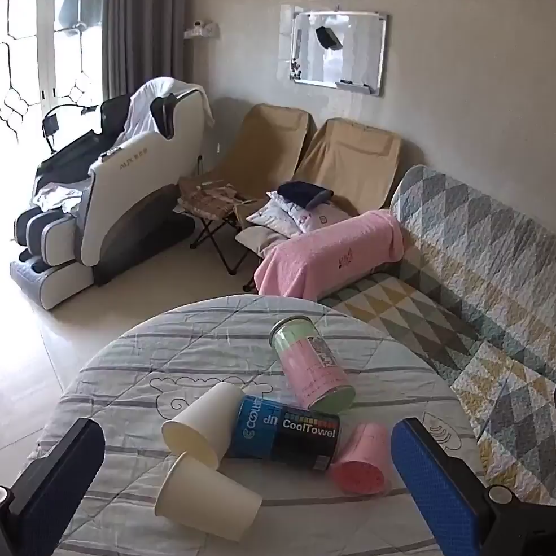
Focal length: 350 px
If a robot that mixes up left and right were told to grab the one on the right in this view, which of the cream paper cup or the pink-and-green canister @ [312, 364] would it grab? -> the cream paper cup
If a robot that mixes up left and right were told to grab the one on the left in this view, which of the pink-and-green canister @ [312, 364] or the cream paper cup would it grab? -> the pink-and-green canister
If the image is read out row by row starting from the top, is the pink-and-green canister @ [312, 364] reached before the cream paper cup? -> yes
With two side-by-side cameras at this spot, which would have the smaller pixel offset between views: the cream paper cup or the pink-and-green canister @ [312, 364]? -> the pink-and-green canister
